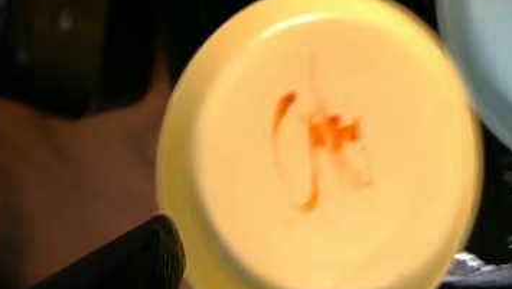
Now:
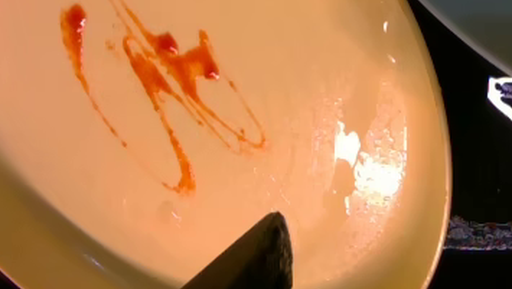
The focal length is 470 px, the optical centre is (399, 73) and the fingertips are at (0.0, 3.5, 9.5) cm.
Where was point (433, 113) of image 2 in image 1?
[468, 189]
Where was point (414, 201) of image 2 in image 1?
[441, 241]
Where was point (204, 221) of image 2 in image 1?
[307, 232]
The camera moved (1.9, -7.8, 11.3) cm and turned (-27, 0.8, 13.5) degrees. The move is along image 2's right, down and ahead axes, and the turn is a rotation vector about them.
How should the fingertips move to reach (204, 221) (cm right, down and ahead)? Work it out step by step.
In image 1: (307, 232)
Lens distortion: small
With the camera's turn undone = (307, 232) rotated by (27, -0.8, -13.5) degrees = (317, 23)
Disparity in y = 23 - 221 = -198 px
Pixels from centre = 23 - 73 = -50 px
Depth = (focal length * move down - pixels from centre * move ahead) / disparity = (470 * (-7.8) - (-50) * 11.3) / (-198) = (-3666 - (-565)) / (-198) = -3101 / (-198) = 15.7 cm
Right of the camera = (x - centre x) * depth / focal length = (204 - 399) * 15.7 / 470 = -6.5 cm
Down from the camera = (y - centre y) * depth / focal length = (221 - 73) * 15.7 / 470 = 4.9 cm
Offset = (right, down, depth) - fingertips = (-6.5, 4.9, 15.7) - (0.0, 3.5, 9.5) = (-6.5, 1.4, 6.2) cm
If I closed now, would that point be between the fingertips? no
